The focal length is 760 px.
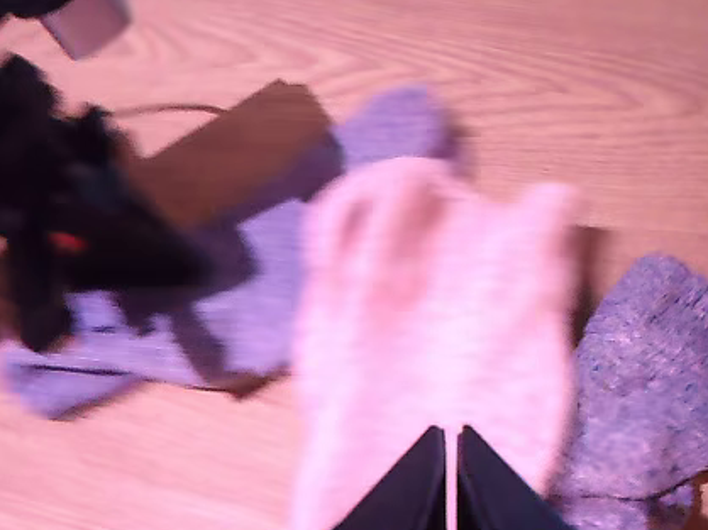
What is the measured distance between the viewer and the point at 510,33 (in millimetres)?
410

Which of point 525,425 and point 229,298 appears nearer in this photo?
point 525,425

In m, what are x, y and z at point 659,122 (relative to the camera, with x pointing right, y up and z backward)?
(0.149, 0.070, -0.364)

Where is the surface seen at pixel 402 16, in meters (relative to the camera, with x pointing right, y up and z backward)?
(0.027, 0.139, -0.432)

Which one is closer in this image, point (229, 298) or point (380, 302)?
point (380, 302)

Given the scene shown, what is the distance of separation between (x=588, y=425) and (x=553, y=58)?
21.2 cm

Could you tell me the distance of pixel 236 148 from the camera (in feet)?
1.34

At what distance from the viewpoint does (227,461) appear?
327mm

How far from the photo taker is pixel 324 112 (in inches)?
16.10

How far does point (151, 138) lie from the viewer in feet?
1.39

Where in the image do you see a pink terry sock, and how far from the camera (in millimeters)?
(427,319), 314 millimeters

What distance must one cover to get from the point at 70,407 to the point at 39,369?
0.02 meters

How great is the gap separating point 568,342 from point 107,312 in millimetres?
202

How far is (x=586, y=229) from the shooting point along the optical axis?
34.5cm

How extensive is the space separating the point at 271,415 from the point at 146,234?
0.10m

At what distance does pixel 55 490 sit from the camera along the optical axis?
13.28 inches

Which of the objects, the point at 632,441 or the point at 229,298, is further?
the point at 229,298

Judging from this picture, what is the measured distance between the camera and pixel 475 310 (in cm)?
30.7
